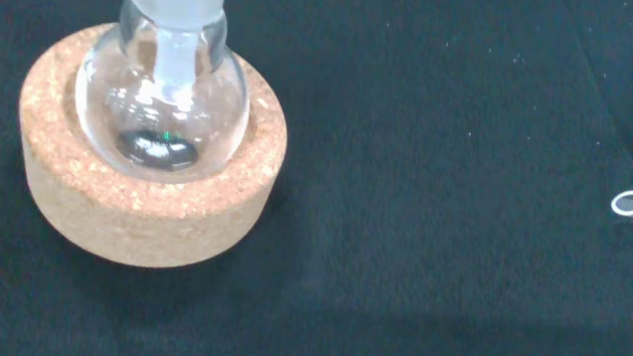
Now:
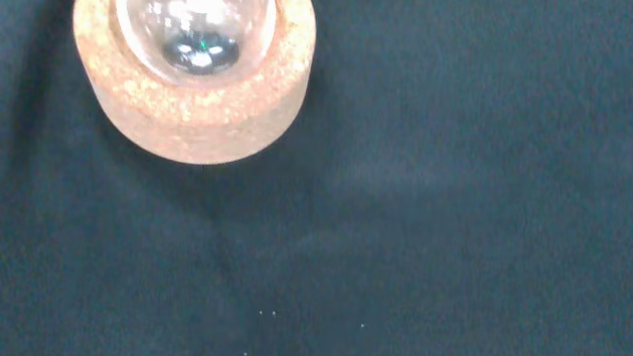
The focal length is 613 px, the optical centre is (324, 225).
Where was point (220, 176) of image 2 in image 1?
[158, 281]
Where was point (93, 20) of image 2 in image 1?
[44, 96]
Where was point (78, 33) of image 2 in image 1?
[25, 106]
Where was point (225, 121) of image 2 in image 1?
[181, 215]
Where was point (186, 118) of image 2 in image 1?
[136, 206]
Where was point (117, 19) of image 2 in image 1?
[73, 100]
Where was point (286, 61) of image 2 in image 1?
[254, 165]
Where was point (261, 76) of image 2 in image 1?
[226, 176]
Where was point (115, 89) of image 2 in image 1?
[57, 166]
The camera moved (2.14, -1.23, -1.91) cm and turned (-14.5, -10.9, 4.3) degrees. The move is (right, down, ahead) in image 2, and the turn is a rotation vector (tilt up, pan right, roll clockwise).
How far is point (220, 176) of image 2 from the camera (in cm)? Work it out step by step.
In image 1: (158, 281)
Lens distortion: small
Without the rotation = (158, 281) rotated by (14.5, 10.9, -4.3) degrees = (277, 133)
Shift in x = 277 - 220 = 57 px
Pixels from centre = 277 - 324 = -47 px
Depth = (focal length * move right - pixels from centre * move ahead) / shift = (613 * 2.14 - (-47) * (-1.91)) / 57 = (1311.82 - 89.77) / 57 = 1222.05 / 57 = 21.4 cm
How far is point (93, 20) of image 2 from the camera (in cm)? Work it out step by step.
In image 1: (44, 96)
Lens distortion: small
Without the rotation = (44, 96) rotated by (14.5, 10.9, -4.3) degrees = (144, -45)
Shift in y = -45 - 20 = -65 px
Pixels from centre = -45 - 225 = -270 px
Depth = (focal length * move down - pixels from centre * move ahead) / shift = (613 * (-1.23) - (-270) * (-1.91)) / (-65) = (-753.99 - 515.7) / (-65) = -1269.69 / (-65) = 19.5 cm
